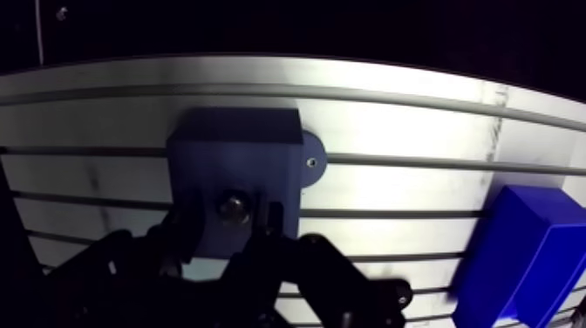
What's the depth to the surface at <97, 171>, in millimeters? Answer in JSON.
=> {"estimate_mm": 255}
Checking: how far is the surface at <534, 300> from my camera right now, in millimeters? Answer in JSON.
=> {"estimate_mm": 287}
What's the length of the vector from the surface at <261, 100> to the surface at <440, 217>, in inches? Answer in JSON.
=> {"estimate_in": 7.5}
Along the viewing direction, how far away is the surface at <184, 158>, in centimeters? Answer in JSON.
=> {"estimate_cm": 17.6}
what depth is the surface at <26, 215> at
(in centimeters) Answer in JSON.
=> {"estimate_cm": 27.6}
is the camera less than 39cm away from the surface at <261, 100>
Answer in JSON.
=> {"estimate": true}
